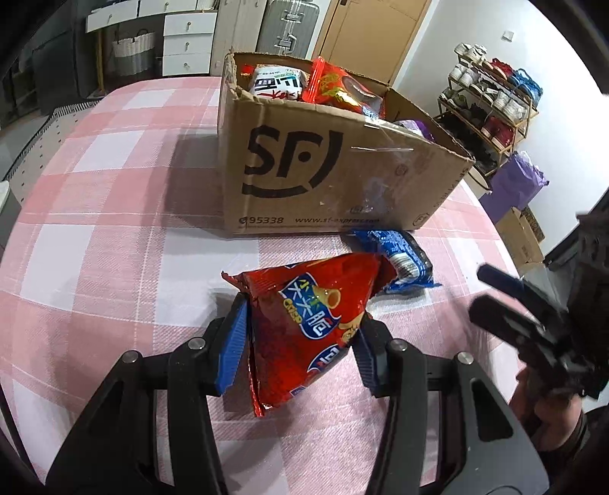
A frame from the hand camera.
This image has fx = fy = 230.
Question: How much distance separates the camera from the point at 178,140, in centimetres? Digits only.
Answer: 27.4

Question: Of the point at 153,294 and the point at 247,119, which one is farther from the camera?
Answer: point at 153,294

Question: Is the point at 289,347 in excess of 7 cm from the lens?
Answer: Yes

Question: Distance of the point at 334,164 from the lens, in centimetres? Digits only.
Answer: 15.3

